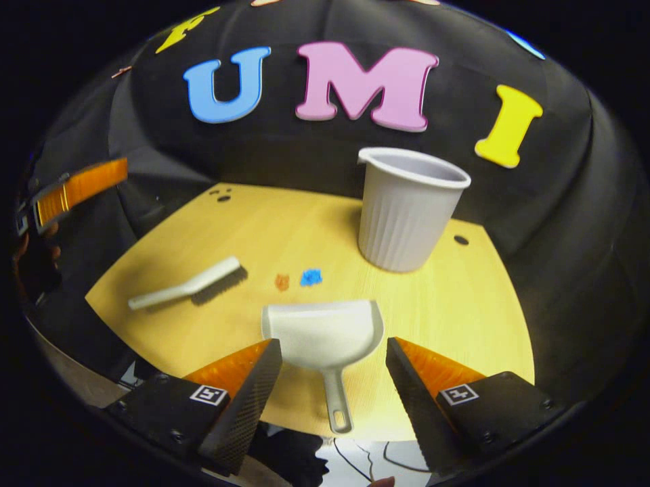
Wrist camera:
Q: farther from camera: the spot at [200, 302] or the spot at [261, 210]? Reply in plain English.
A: Of the pair the spot at [200, 302] and the spot at [261, 210], the one farther out is the spot at [261, 210].
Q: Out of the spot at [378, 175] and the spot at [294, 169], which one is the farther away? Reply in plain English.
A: Checking the spot at [378, 175] against the spot at [294, 169], the farther from the camera turns out to be the spot at [294, 169].
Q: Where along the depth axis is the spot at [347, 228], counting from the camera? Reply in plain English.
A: The depth of the spot at [347, 228] is 58.8 cm.
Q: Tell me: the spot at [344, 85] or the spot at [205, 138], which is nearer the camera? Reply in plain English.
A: Of the spot at [205, 138] and the spot at [344, 85], the one nearer the lens is the spot at [344, 85].
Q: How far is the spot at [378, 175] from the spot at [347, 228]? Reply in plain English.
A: A straight line from the spot at [378, 175] to the spot at [347, 228] would be 25.6 cm long.
